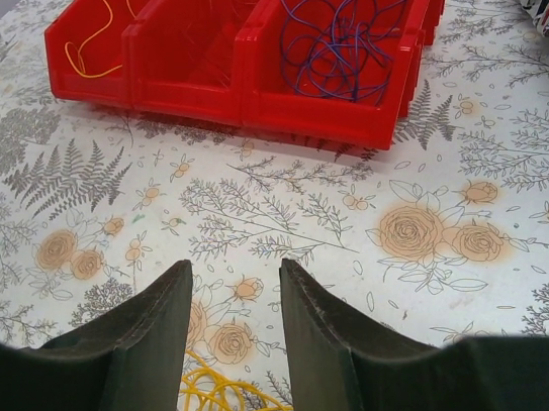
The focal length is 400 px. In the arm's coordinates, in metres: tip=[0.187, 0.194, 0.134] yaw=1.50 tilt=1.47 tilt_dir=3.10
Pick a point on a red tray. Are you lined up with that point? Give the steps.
Red tray: at (199, 53)
Where the gripper would land if lowered straight down: (293, 355)
Gap right in the picture ~ -0.074 m
Gap up in the picture ~ 0.319 m
Picture right, in the arm's axes = (cos(yaw), sin(yaw)) = (cos(1.50), sin(1.50)) = (0.071, 0.997)
Picture up, in the arm's axes = (-sin(yaw), cos(yaw)) = (-0.997, 0.071)
Move = gap right * picture right + gap up * picture up = -0.074 * (0.071, 0.997) + 0.319 * (-0.997, 0.071) = (-0.323, -0.051) m
New position = tip + move = (0.187, 0.194) + (-0.323, -0.051) = (-0.136, 0.143) m
Length of the move = sqrt((-0.323)**2 + (-0.051)**2) = 0.327 m
Lined up (within 0.02 m)? 0.327 >= 0.02, so no
